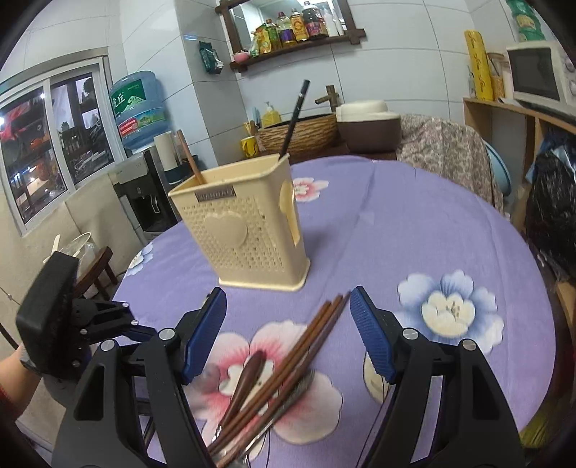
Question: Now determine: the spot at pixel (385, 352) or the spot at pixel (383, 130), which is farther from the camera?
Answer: The spot at pixel (383, 130) is farther.

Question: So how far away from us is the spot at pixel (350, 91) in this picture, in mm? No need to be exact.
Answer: I'd estimate 971 mm.

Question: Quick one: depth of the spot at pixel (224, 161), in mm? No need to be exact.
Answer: Looks like 1057 mm.

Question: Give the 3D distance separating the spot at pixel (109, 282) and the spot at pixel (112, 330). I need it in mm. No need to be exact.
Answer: My estimate is 628 mm.

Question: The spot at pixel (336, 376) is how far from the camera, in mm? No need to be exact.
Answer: Around 170 mm.

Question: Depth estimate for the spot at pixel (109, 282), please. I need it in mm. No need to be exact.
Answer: Its depth is about 578 mm.

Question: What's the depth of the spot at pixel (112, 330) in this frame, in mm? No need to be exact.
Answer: Looks like 153 mm.

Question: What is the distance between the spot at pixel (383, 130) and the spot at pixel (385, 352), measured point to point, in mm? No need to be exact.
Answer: Roughly 734 mm.

